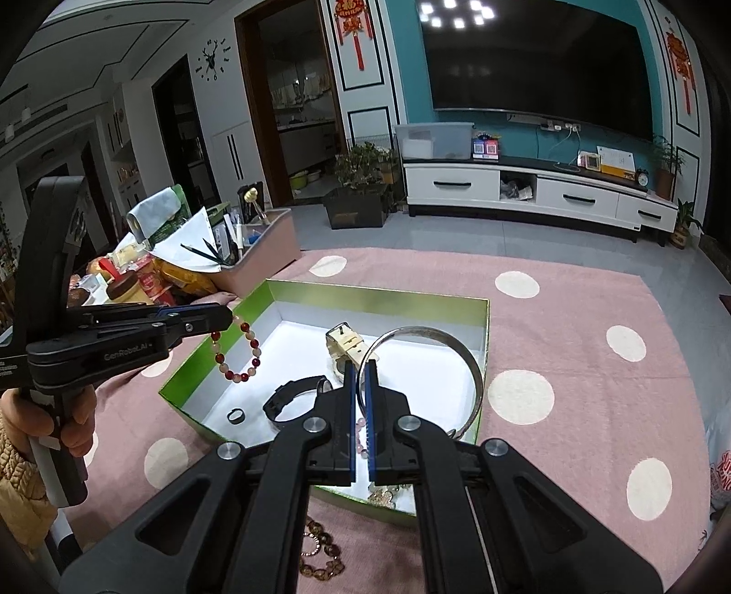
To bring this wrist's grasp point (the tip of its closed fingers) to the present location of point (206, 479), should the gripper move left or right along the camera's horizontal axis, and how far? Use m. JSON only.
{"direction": "left", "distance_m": 0.042}

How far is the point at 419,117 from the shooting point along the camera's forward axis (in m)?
1.663

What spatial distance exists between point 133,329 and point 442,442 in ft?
0.485

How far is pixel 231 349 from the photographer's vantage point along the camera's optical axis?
0.307 m

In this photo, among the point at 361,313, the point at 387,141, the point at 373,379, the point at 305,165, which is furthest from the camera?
the point at 305,165

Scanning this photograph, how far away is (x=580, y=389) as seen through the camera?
22.0 cm

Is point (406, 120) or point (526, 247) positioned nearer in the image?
point (526, 247)

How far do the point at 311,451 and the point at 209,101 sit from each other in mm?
3262

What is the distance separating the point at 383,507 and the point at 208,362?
24.3 cm

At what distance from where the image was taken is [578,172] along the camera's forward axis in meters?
1.217

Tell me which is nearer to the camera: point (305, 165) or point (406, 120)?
point (406, 120)

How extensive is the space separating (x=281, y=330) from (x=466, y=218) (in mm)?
1647

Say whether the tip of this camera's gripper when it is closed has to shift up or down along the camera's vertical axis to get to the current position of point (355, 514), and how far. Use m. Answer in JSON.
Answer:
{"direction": "down", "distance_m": 0.139}

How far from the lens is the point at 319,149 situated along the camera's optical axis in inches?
130.32

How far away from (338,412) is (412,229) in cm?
168.2

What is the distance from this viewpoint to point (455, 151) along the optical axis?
4.876 ft

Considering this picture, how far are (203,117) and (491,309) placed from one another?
3.267 meters

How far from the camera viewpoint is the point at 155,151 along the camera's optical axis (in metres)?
2.556

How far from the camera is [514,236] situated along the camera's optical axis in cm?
144.1

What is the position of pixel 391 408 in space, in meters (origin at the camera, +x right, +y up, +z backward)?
(0.010, -0.038, -0.091)

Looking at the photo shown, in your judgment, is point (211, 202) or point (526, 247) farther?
point (211, 202)

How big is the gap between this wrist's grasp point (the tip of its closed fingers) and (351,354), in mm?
124

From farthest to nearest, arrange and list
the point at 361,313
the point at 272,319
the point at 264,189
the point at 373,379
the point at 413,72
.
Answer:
the point at 264,189
the point at 413,72
the point at 272,319
the point at 361,313
the point at 373,379

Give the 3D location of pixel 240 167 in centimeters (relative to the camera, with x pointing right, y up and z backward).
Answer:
(-124.4, 132.8, -246.7)

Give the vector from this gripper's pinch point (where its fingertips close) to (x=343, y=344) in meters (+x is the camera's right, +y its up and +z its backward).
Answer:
(-0.018, -0.008, -0.131)

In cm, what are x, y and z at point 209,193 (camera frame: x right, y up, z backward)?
(-225.4, 154.1, -353.9)

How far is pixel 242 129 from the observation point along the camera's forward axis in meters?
2.188
